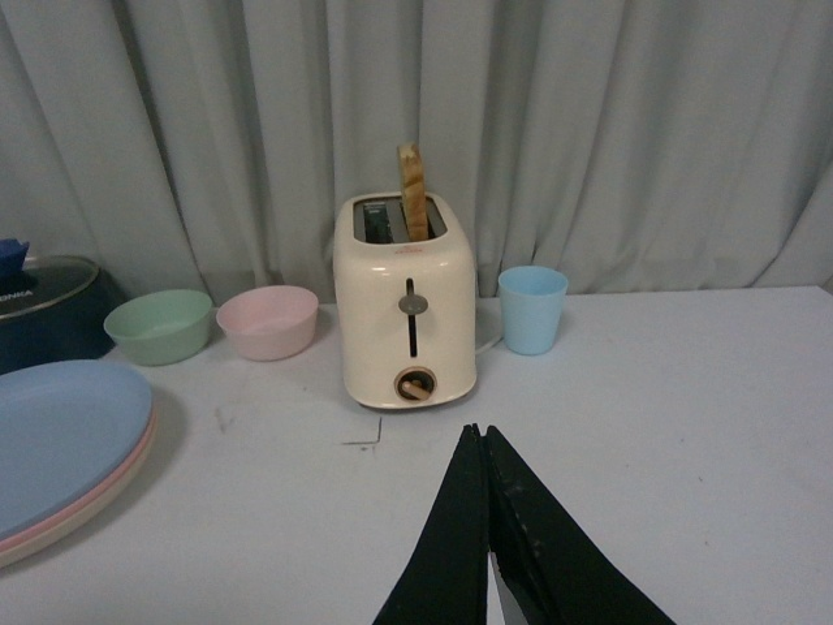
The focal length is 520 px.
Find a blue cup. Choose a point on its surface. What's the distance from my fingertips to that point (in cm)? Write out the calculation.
Where the fingertips would meet: pixel (457, 435), depth ≈ 10.0 cm
Blue cup: pixel (522, 313), depth ≈ 56.5 cm
Forward = object depth − fingertip depth = 56.5 − 10.0 = 46.5 cm
Right of the fingertips ≈ 10.7 cm
Down from the fingertips ≈ -2.9 cm
Total distance = √(forward² + right² + down²) = √(46.5² + 10.7² + (-2.9)²) = 47.8 cm
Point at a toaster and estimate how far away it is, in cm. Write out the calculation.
Location: (404, 292)
Edge pixels: (338, 305), (474, 293)
Apparent size = √((474 − 338)² + (305 − 293)²) = 137 px
Physical size ≈ 12.5 cm
Distance from the camera = focal length × physical size ÷ apparent size = 520 × 12.5 ÷ 137 = 47.4 cm
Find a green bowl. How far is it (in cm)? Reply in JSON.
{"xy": [165, 315], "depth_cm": 66.0}
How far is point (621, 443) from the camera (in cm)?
47.3
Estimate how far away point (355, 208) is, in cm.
57.9
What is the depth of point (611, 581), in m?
0.062
